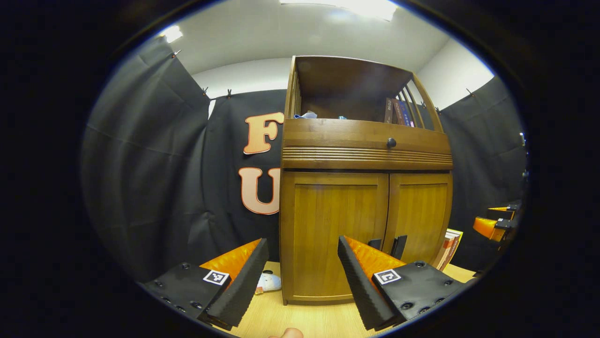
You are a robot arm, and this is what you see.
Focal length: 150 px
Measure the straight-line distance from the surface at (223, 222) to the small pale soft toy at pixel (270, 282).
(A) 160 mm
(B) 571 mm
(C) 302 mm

B

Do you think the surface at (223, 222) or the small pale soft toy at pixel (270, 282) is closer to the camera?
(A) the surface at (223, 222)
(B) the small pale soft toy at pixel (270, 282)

B

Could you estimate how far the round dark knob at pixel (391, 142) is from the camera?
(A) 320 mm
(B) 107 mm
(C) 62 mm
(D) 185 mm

A

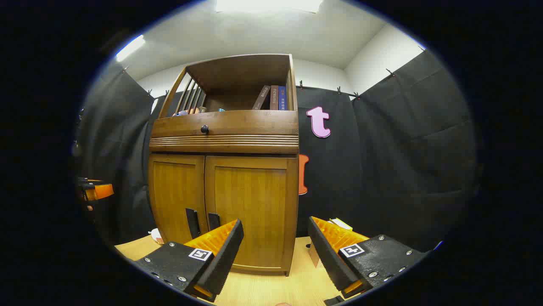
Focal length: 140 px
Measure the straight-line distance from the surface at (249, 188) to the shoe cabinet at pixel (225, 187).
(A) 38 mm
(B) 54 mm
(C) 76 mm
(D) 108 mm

C

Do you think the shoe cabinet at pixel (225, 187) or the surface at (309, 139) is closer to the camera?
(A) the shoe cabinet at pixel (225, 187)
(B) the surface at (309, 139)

A

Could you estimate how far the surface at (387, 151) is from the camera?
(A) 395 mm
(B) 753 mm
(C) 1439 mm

B

